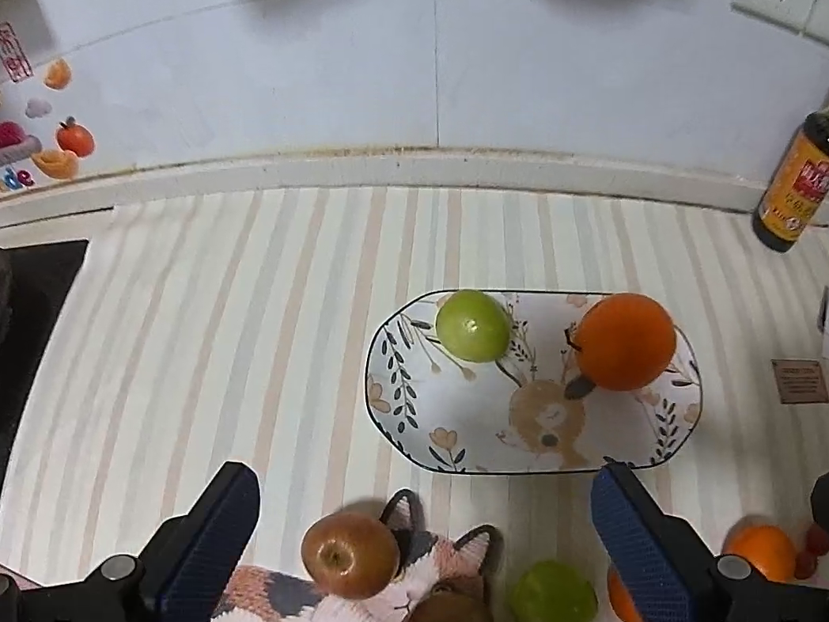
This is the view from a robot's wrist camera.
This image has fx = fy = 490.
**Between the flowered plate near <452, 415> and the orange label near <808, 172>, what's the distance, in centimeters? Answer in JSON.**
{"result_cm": 43.9}

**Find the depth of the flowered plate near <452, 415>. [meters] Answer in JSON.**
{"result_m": 0.374}

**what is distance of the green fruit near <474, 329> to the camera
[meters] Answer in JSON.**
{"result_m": 0.360}

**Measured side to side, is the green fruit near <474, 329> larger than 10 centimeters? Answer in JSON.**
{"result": false}

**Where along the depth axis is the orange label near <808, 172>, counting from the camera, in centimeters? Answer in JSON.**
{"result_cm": 36.4}

